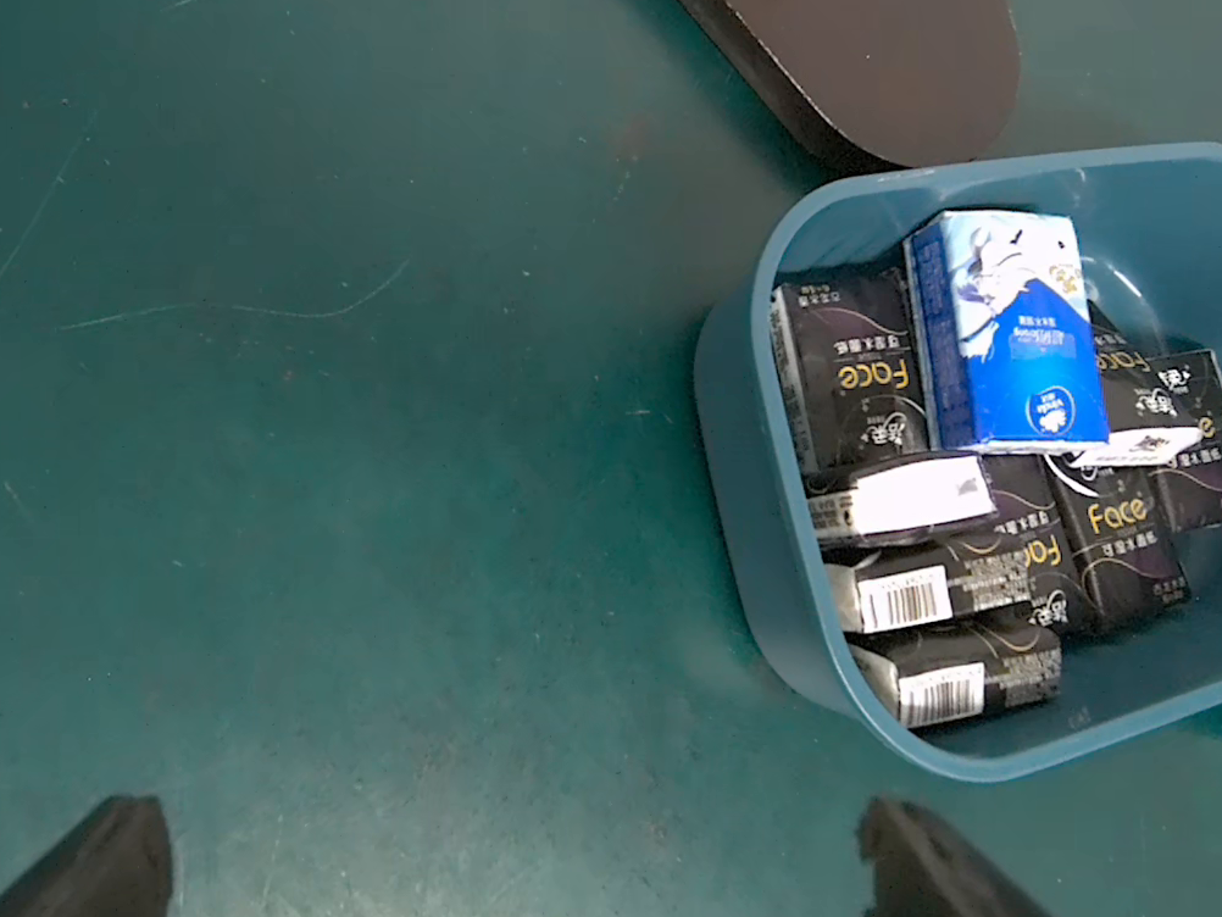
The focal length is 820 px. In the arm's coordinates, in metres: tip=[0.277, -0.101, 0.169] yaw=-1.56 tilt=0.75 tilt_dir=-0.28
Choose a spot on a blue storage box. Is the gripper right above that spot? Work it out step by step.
Blue storage box: pixel (1206, 255)
Going straight down, the gripper lands at: (384, 708)
Gap right in the image ~ 0.300 m
Gap up in the image ~ 0.146 m
Image right, in the arm's axes = (cos(yaw), sin(yaw)) = (cos(-1.56), sin(-1.56)) = (0.011, -1.000)
Image up, in the arm's axes = (-sin(yaw), cos(yaw)) = (1.000, 0.011)
Move = gap right * image right + gap up * image up = 0.300 * (0.011, -1.000) + 0.146 * (1.000, 0.011) = (0.149, -0.298) m
Goal = tip + move = (0.277, -0.101) + (0.149, -0.298) = (0.426, -0.399) m
Length of the move = sqrt(0.149**2 + (-0.298)**2) = 0.333 m
Lined up (within 0.02 m)? 0.333 >= 0.02, so no
